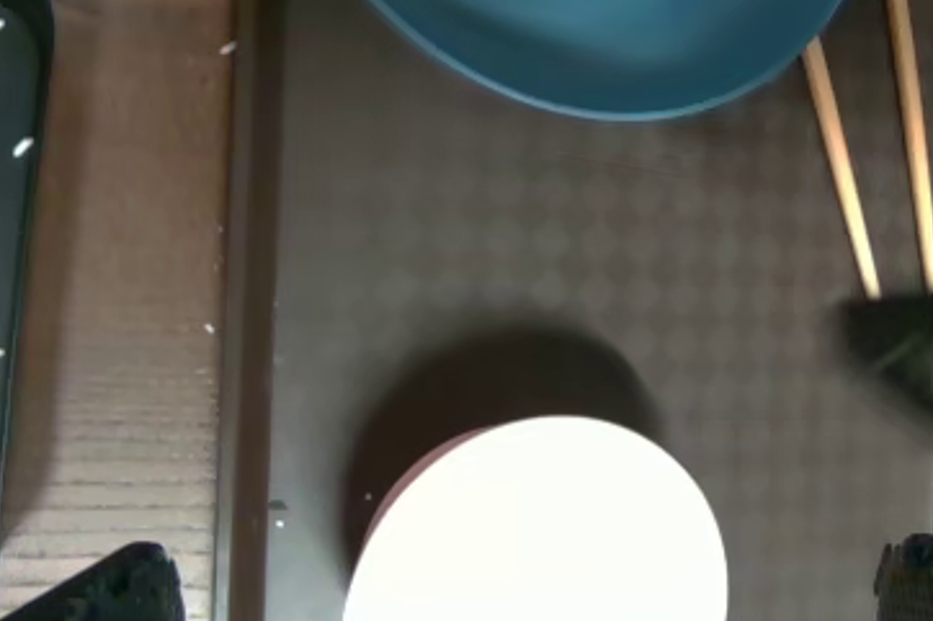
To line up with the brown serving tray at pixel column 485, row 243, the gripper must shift left.
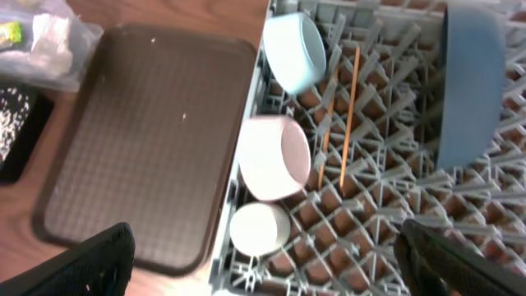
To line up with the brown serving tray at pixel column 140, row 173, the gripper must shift left.
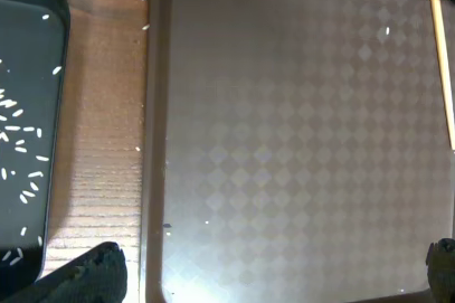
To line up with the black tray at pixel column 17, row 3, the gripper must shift left.
